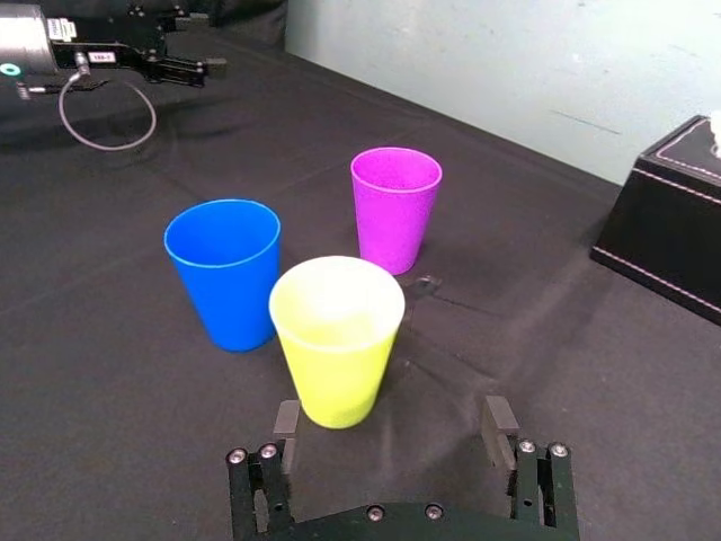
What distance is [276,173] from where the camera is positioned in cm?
46.0

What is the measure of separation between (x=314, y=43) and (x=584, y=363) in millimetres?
1094

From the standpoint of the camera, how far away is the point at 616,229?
1.143 feet

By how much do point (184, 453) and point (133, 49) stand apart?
0.378 meters

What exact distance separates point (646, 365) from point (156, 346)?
325mm

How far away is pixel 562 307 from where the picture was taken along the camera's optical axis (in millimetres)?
333

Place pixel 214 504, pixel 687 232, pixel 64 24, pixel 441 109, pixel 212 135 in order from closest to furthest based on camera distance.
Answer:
pixel 214 504
pixel 687 232
pixel 64 24
pixel 212 135
pixel 441 109

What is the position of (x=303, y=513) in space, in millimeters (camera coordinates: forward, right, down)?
(216, -30, 116)

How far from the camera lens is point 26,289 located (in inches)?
12.61

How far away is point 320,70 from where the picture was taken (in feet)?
2.323

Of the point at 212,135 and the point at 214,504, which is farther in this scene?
the point at 212,135

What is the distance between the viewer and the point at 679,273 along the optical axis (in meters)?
0.327

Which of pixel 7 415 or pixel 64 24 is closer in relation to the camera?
pixel 7 415

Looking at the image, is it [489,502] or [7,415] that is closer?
[489,502]

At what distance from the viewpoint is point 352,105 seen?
60.5 centimetres

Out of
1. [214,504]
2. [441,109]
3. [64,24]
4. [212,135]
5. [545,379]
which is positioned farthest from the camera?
[441,109]

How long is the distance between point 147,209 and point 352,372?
0.296m

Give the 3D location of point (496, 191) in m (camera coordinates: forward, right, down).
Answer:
(0.454, 0.135, -0.089)

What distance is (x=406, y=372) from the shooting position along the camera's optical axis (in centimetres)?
28.2

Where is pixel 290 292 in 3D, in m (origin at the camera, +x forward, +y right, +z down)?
(0.225, -0.038, 0.008)

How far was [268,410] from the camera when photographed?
0.257 meters

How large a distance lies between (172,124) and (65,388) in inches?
14.82

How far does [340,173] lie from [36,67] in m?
0.288
